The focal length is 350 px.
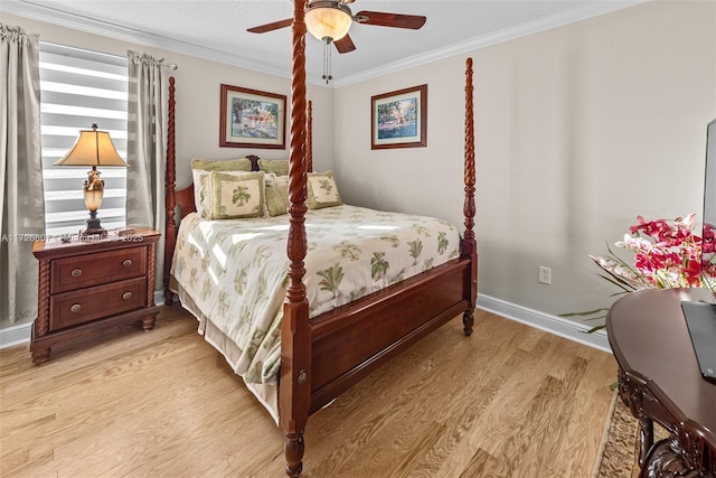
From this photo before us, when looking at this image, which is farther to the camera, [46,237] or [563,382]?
[46,237]

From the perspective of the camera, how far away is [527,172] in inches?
109

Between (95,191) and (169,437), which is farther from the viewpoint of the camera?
(95,191)

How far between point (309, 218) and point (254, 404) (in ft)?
4.58

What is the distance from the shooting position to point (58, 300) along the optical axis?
2.21 m

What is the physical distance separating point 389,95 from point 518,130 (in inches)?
57.5

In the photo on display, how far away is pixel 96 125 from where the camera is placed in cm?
246

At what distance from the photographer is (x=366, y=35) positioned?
9.43 feet

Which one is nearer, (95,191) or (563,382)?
(563,382)

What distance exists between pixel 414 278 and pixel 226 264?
3.70 feet

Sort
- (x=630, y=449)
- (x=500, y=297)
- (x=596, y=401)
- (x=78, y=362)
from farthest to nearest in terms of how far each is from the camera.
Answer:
(x=500, y=297)
(x=78, y=362)
(x=596, y=401)
(x=630, y=449)

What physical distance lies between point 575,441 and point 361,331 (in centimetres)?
109

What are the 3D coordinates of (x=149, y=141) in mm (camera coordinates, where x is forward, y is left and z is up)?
(2893, 1727, 806)

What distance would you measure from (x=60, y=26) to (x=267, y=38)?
57.0 inches

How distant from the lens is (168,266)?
308 cm

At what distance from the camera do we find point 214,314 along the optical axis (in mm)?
2104

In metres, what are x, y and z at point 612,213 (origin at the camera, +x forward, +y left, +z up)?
(2.38, -1.73, 0.17)

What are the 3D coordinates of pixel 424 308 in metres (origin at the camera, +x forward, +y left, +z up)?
(2.19, -0.42, -0.44)

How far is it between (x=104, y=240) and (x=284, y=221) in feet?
3.97

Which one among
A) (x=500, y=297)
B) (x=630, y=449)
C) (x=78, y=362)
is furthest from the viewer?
(x=500, y=297)

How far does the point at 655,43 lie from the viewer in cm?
215

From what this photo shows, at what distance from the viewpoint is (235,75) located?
11.3 ft

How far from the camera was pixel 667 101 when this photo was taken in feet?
6.98
